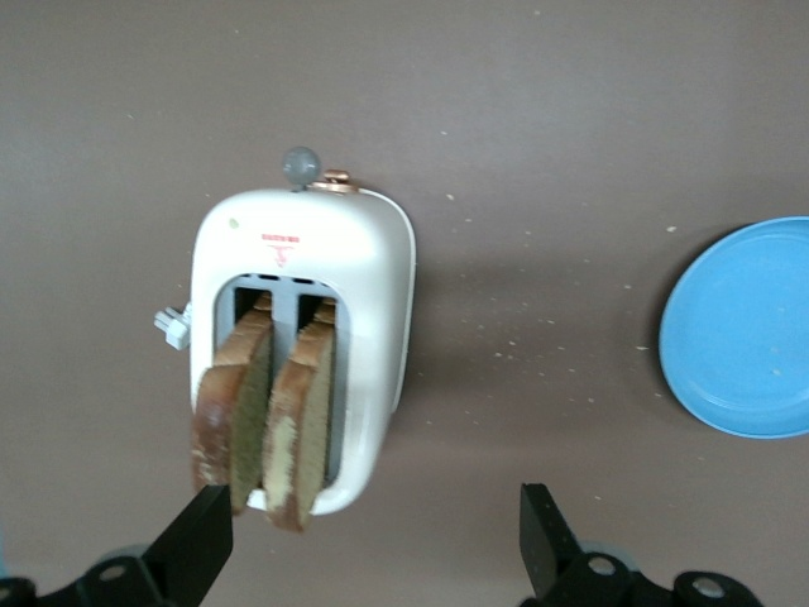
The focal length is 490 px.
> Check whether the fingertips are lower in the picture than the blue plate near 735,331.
Yes.
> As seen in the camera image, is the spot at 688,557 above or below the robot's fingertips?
Below.
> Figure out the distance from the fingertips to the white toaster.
168 mm.
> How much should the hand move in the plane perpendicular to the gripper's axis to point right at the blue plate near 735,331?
Right by 304 mm; up by 17 mm.
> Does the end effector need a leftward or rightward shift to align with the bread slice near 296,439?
Left.
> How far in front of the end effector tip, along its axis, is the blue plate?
277 mm.
